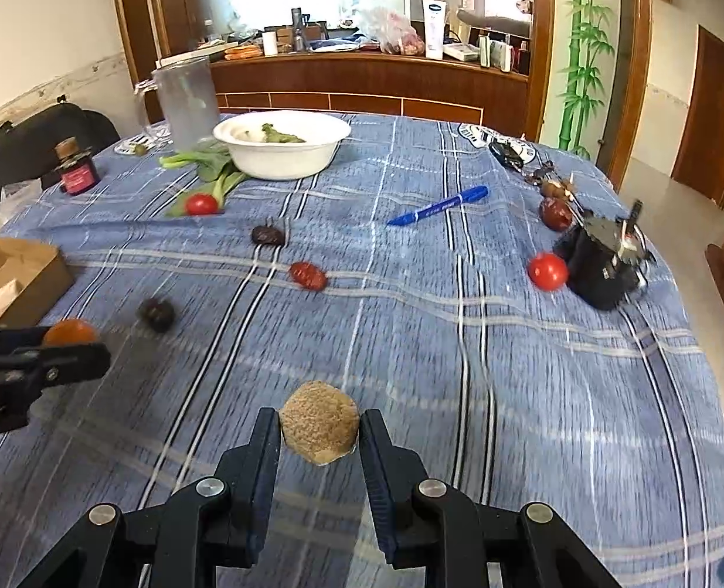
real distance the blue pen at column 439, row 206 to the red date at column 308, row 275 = 0.157 meters
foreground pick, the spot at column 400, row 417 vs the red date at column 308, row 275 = the spot at column 400, row 417
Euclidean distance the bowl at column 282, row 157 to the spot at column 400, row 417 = 0.277 meters
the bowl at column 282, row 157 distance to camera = 0.341 meters
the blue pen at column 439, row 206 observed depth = 0.332 meters
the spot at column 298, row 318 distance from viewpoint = 0.232 meters
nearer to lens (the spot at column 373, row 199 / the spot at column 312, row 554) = the spot at column 312, row 554
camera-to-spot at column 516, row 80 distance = 0.693 meters
